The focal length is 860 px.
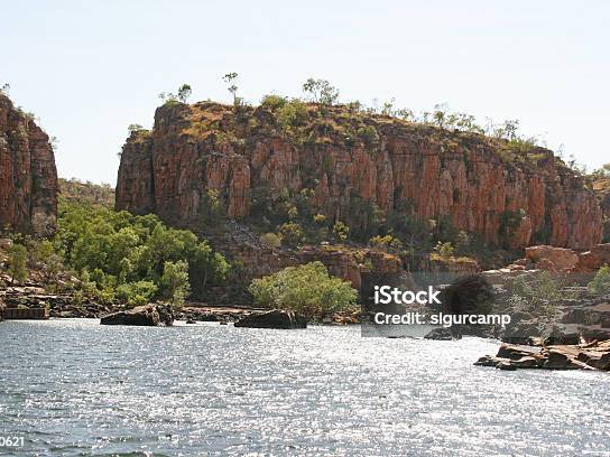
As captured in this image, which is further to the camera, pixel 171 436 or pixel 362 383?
pixel 362 383

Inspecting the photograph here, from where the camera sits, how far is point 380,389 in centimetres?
5478

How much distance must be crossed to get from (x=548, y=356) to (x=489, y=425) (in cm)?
3404

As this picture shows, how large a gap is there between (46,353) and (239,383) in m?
21.0

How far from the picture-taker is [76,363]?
61955 mm

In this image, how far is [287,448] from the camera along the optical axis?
34.7 meters

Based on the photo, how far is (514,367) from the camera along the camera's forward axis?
70.9 meters

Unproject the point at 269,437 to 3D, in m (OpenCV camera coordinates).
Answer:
(-1.53, 9.03, 36.90)

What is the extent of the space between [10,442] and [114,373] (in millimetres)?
24098

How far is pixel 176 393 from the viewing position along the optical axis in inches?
1927

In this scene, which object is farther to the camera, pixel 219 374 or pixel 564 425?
pixel 219 374

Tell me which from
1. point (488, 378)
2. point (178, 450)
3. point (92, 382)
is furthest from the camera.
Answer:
point (488, 378)

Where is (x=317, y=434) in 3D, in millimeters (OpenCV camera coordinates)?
(574, 9182, 38161)

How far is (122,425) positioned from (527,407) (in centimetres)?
2331

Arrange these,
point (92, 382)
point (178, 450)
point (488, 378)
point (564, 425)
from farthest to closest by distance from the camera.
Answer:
1. point (488, 378)
2. point (92, 382)
3. point (564, 425)
4. point (178, 450)

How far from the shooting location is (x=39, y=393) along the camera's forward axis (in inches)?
1806

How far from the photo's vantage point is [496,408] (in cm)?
4760

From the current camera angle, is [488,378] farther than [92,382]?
Yes

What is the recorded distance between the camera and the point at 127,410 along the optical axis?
4201 centimetres

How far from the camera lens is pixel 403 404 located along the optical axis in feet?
157

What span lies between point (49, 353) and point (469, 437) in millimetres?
40735

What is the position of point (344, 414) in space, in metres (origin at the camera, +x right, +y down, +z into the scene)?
(2.03, 9.51, 43.58)

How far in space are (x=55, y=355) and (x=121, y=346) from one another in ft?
39.7
